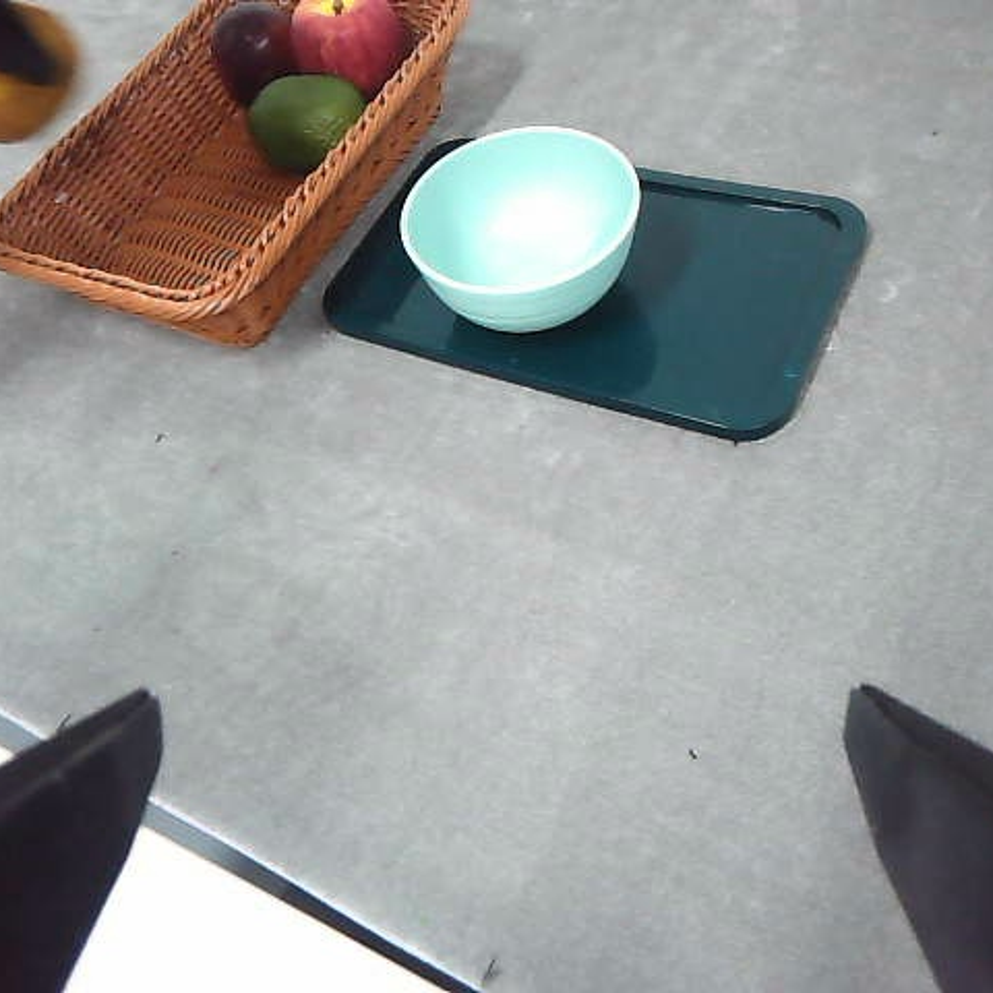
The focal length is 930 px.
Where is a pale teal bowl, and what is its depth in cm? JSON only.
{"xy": [516, 226], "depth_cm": 51.0}
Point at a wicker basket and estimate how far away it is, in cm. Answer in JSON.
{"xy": [158, 216], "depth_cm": 59.2}
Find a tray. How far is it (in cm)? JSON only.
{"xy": [704, 340], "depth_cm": 46.8}
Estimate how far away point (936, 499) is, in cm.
40.2
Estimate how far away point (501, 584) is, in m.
0.416
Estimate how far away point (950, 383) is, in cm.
43.2
